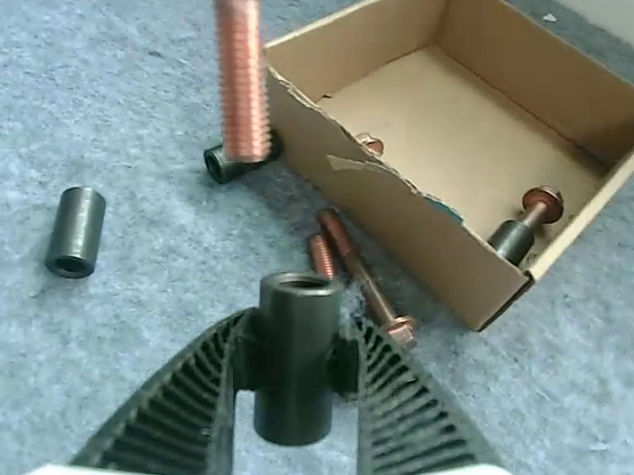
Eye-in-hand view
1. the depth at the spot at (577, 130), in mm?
About 299 millimetres from the camera.
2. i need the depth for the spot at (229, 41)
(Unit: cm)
The camera is 9.1 centimetres from the spot at (229, 41).
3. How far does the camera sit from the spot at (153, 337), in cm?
The depth is 20.1 centimetres.
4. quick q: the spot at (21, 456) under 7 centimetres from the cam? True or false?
false
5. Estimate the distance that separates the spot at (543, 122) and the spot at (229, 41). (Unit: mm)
Just about 273 millimetres.
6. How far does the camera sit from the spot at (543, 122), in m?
About 0.313 metres from the camera.
